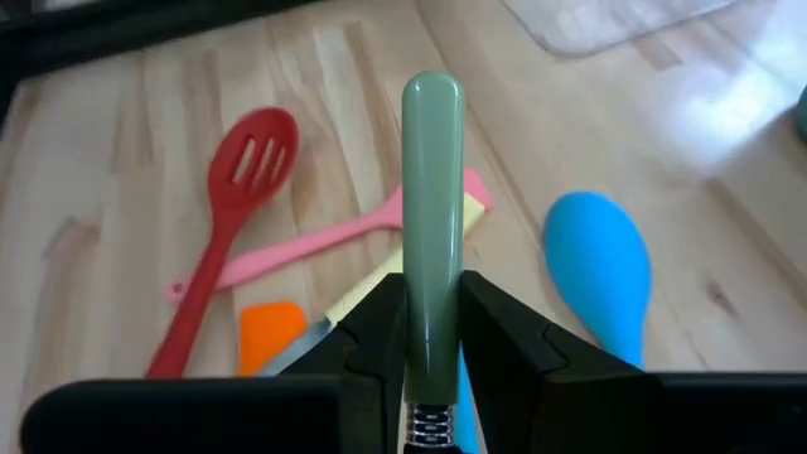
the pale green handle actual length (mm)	80
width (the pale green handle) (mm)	14
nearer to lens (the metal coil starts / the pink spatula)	metal coil starts
